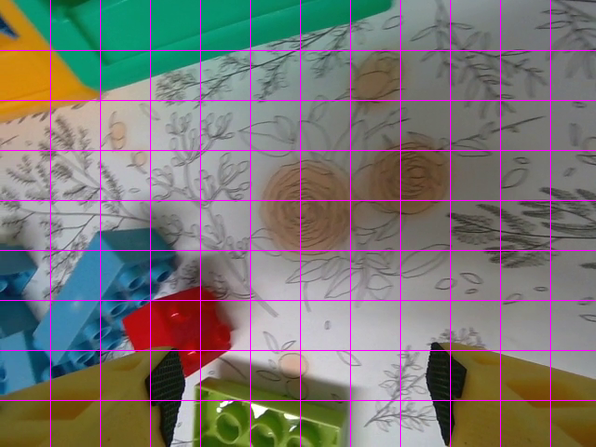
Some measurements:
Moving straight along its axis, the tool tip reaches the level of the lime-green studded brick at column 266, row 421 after 0.028m.
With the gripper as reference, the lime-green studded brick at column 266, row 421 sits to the left.
